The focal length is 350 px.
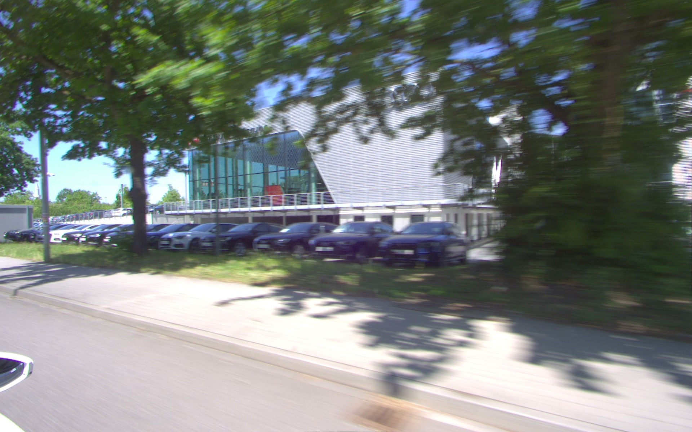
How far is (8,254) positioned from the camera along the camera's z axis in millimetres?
15082

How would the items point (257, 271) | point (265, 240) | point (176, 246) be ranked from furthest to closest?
point (176, 246)
point (265, 240)
point (257, 271)

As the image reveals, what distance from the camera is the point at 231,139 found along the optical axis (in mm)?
10328

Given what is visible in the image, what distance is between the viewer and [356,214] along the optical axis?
28.9 metres

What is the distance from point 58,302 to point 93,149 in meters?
10.3

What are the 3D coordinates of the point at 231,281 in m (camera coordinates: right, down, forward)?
(-2.51, 1.23, 7.72)

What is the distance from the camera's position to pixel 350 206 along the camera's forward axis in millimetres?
27103

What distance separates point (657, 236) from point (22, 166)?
30819 millimetres

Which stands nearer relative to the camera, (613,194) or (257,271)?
(613,194)

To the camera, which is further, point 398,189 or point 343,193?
point 343,193

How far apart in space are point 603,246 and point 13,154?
29.5 metres

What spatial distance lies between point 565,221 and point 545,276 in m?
0.92

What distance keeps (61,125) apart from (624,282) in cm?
1583

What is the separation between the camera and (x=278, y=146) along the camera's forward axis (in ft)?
27.6

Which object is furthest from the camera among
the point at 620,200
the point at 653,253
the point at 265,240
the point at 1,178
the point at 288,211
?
the point at 288,211

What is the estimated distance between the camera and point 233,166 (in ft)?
206

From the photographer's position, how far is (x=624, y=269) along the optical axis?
16.5 feet

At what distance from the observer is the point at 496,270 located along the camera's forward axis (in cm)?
662

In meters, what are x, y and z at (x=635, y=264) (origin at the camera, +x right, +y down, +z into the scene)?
(3.97, 0.55, 4.87)

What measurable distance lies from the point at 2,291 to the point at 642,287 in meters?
12.4

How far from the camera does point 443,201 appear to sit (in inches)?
918

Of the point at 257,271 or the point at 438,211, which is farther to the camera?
the point at 438,211

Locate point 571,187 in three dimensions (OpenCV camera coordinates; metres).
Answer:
(3.24, -0.49, 5.09)
